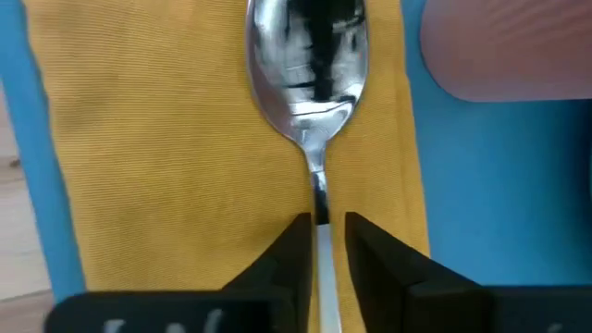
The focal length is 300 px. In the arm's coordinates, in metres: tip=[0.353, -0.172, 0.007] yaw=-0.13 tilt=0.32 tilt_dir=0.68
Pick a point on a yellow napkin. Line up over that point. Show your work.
Yellow napkin: pixel (166, 139)
Spot straight below the gripper: (325, 221)
Gap right in the picture ≈ -0.053 m
Gap up in the picture ≈ 0.030 m
Picture right, in the arm's axes = (cos(yaw), sin(yaw)) = (cos(-0.13), sin(-0.13)) = (0.992, -0.130)
Picture up, in the arm's axes = (-sin(yaw), cos(yaw)) = (0.130, 0.992)
Move = gap right * picture right + gap up * picture up = -0.053 * (0.992, -0.130) + 0.030 * (0.130, 0.992) = (-0.049, 0.037) m
Target = tip + move = (0.353, -0.172) + (-0.049, 0.037) = (0.304, -0.135) m
Length of the move = sqrt((-0.049)^2 + 0.037^2) = 0.061 m
Lined up already (within 0.02 m)? 0.061 >= 0.02, so no
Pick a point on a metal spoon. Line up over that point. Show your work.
Metal spoon: pixel (311, 64)
Spot straight below the gripper: (325, 221)
Gap right in the picture ≈ -0.006 m
Gap up in the picture ≈ 0.055 m
Picture right, in the arm's axes = (cos(yaw), sin(yaw)) = (cos(-0.13), sin(-0.13)) = (0.992, -0.130)
Picture up, in the arm's axes = (-sin(yaw), cos(yaw)) = (0.130, 0.992)
Move = gap right * picture right + gap up * picture up = -0.006 * (0.992, -0.130) + 0.055 * (0.130, 0.992) = (0.001, 0.055) m
Target = tip + move = (0.353, -0.172) + (0.001, 0.055) = (0.354, -0.117) m
Length of the move = sqrt(0.001^2 + 0.055^2) = 0.055 m
Lined up already (within 0.02 m)? 0.055 >= 0.02, so no
